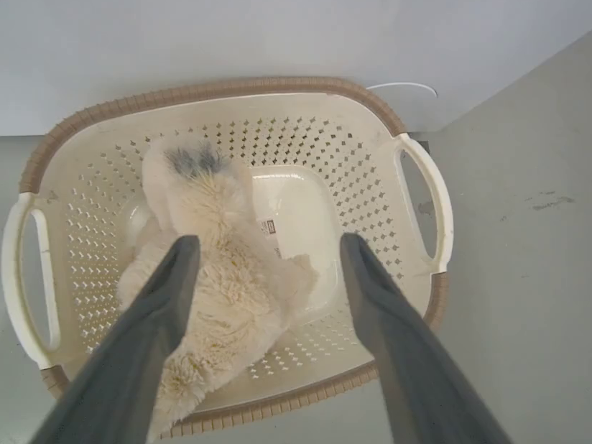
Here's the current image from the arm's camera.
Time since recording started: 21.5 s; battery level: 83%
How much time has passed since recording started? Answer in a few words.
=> 21.5 s
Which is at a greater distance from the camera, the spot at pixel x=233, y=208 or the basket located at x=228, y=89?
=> The basket located at x=228, y=89.
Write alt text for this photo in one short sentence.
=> A fluffy, cream-coloured item lies in a plastic basket, seen from above between two dark gripper fingers.
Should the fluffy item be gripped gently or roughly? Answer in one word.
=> Gently
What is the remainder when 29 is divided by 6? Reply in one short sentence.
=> The remainder is 5.
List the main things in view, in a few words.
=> Basket, fluffy cream item, dark gripper fingers
